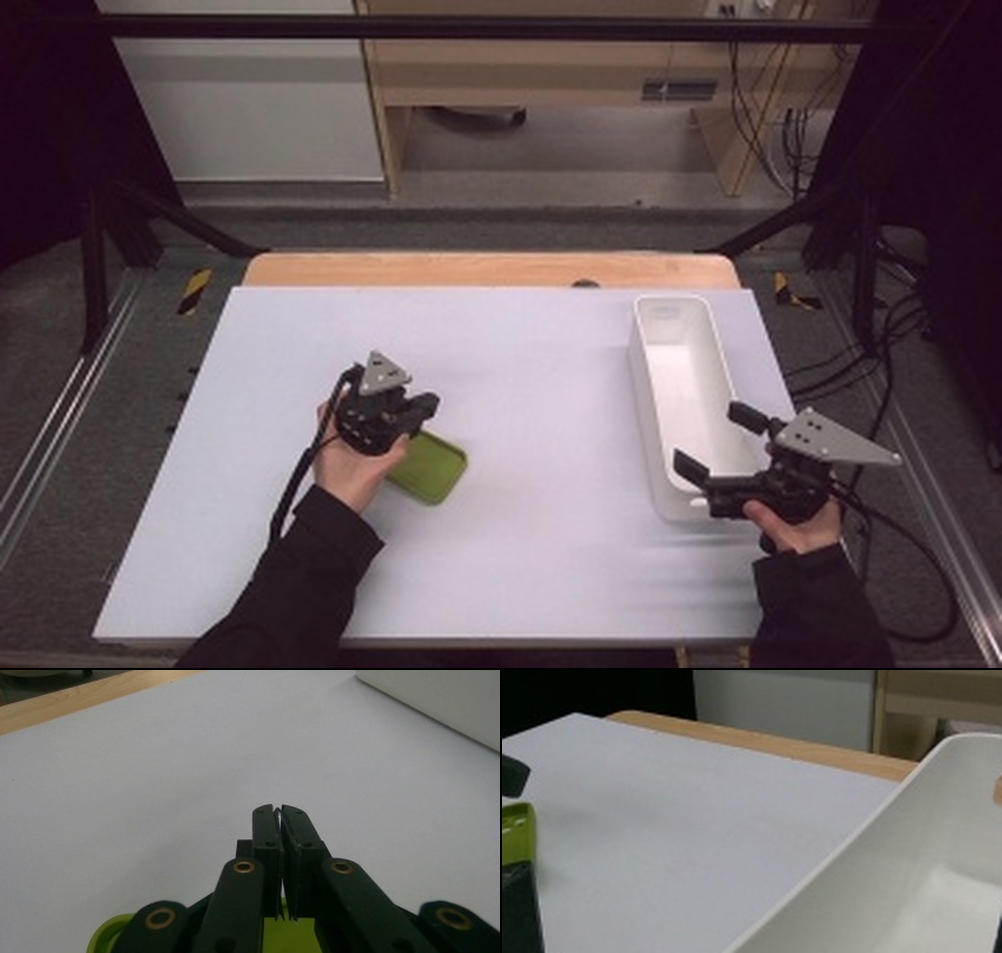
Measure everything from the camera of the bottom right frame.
The tray near (829, 900) lies at roughly 18.6 centimeters from the camera.
Looking at the spot at pixel (996, 709) and the spot at pixel (826, 909), the one further back is the spot at pixel (996, 709).
Judging by eye, the spot at pixel (743, 690) is 173.4 centimeters from the camera.
The range from the camera to the spot at pixel (878, 692) is 150.7 centimeters.
The spot at pixel (773, 677) lies at roughly 165.5 centimeters from the camera.
The straight-line distance between the spot at pixel (996, 709) and the tray near (829, 900) is 137.0 centimeters.
The spot at pixel (717, 800) is at a depth of 43.6 centimeters.
